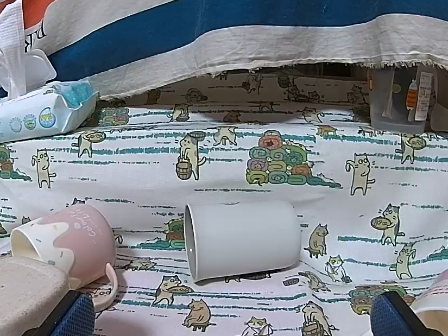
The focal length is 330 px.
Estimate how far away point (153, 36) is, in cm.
38.7
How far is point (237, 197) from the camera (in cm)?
37.7
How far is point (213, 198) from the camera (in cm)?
37.8
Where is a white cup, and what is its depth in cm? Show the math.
Position in the image: (228, 238)
Opposite edges: (239, 202), (246, 273)
Span in the image = sqrt((246 - 239)^2 + (273 - 202)^2) = 71 px
True span ≈ 7.1 cm
Distance = focal length * true span / span in the image = 330 * 7.1 / 71 = 33.0 cm
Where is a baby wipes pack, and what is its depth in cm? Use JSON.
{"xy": [50, 110], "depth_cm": 36.3}
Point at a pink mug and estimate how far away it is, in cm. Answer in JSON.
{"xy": [75, 240], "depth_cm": 28.6}
